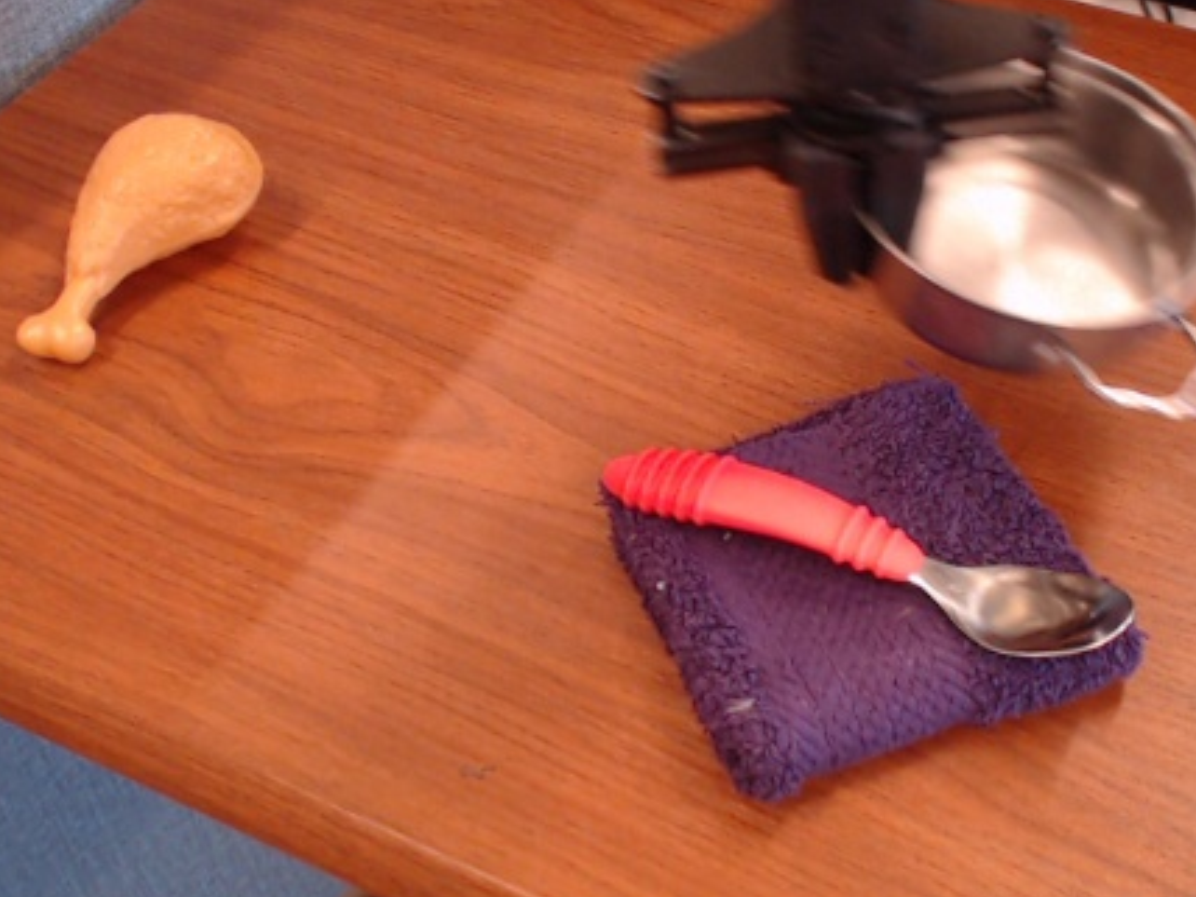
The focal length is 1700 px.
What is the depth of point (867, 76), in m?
0.391
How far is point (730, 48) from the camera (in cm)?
40.4
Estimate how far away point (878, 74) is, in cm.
39.1
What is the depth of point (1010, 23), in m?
0.401
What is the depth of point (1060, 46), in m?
0.398
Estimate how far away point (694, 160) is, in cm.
41.3
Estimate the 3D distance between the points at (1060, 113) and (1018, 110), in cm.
1.1
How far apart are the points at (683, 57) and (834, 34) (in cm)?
4.2
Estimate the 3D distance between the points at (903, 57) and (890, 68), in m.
0.004
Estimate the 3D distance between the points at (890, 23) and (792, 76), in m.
0.028
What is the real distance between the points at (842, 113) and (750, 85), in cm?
2.9
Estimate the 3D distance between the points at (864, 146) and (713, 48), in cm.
4.4
